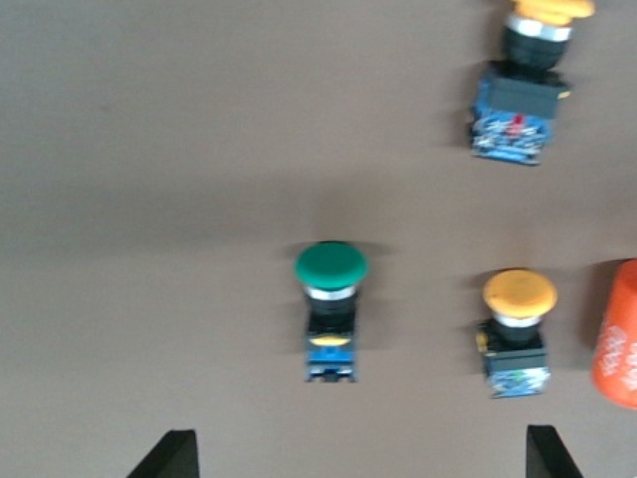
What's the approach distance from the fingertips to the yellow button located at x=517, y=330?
15.5 centimeters
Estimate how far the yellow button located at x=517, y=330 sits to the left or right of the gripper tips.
Right by 7.7 centimeters
